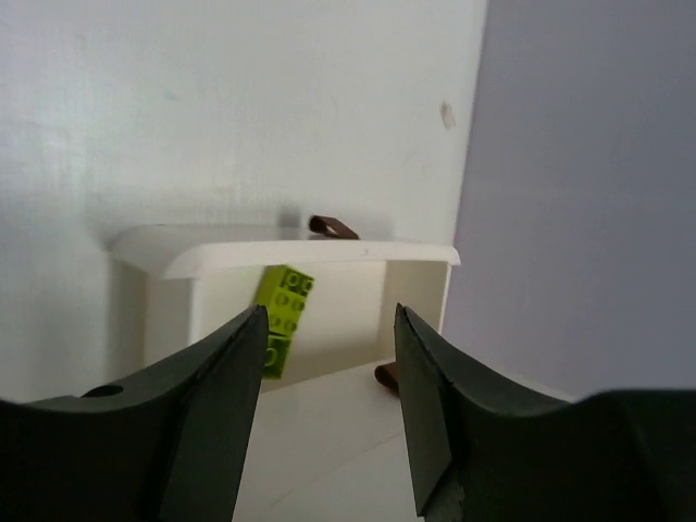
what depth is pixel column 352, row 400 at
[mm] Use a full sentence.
The z-distance from the camera to pixel column 352, row 400 is 259mm.
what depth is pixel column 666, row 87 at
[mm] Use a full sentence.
The z-distance from the camera to pixel column 666, row 87 is 376mm.
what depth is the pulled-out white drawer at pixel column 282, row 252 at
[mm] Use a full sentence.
The z-distance from the camera to the pulled-out white drawer at pixel column 282, row 252 is 239mm.
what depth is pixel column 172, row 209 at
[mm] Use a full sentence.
The z-distance from the camera to pixel column 172, row 209 is 265mm.
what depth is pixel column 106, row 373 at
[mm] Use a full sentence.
The z-distance from the camera to pixel column 106, row 373 is 254mm.
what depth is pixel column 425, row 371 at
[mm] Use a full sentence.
The z-distance from the camera to pixel column 425, row 371 is 91mm.
